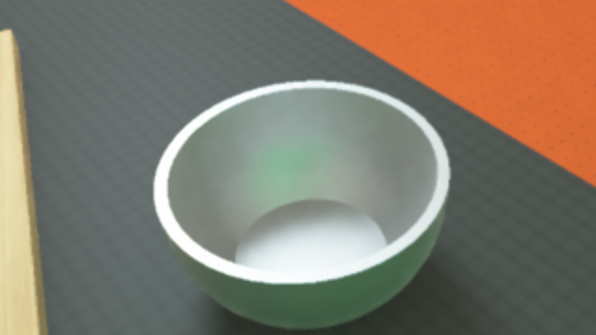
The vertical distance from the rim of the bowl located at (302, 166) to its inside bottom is 4.3 cm.
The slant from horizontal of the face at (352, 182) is 51 deg.
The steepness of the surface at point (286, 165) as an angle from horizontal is 57 deg.
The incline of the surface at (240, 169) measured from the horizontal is 65 deg.
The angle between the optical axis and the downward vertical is 48 deg.
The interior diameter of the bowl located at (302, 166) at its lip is 8.9 cm.
